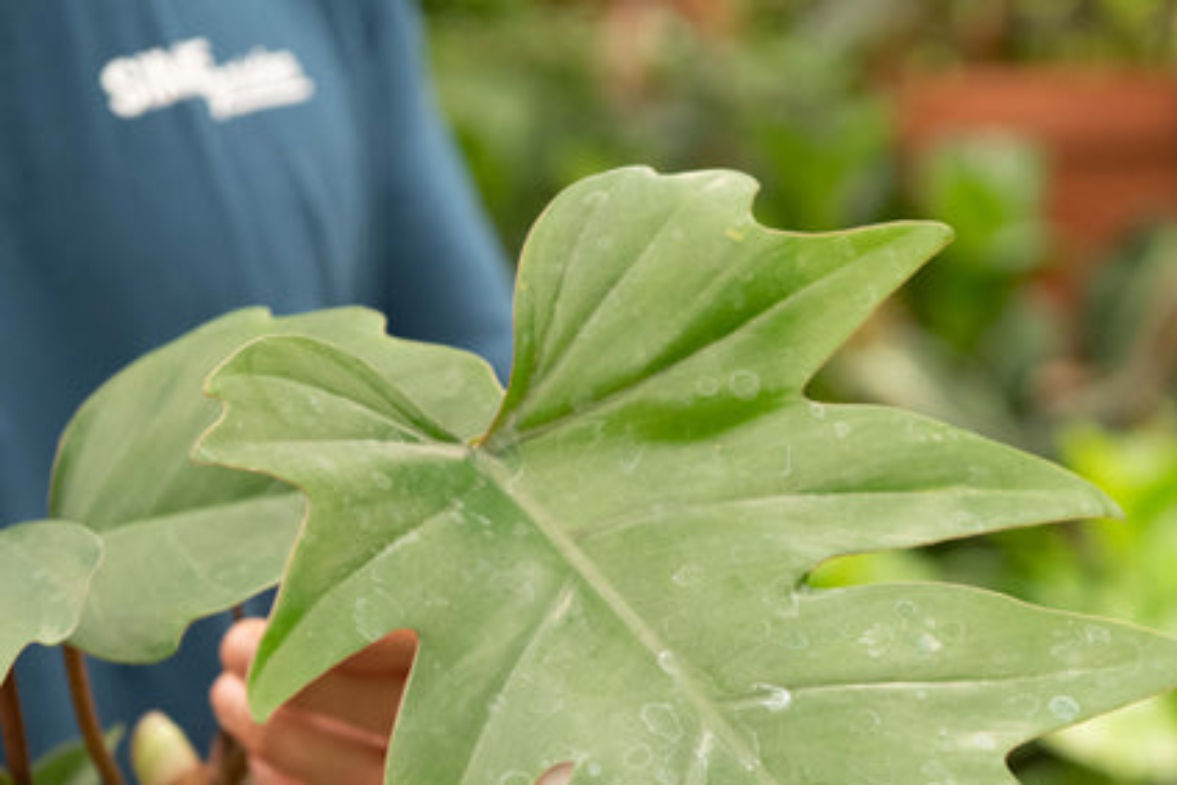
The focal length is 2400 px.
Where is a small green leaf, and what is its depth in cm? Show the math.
Pixel: (185, 499)
Endpoints: (79, 644), (340, 310)
Size in the image = sqrt((340 - 79)^2 + (644 - 310)^2) = 424 px
Actual size ≈ 10.9 cm
Depth = focal length * actual size / size in the image = 2400 * 10.9 / 424 = 61.7 cm
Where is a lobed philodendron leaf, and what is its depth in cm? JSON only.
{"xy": [722, 688], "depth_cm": 55.5}
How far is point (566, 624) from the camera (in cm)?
56.6
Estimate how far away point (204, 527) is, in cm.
61.2
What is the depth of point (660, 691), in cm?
55.6
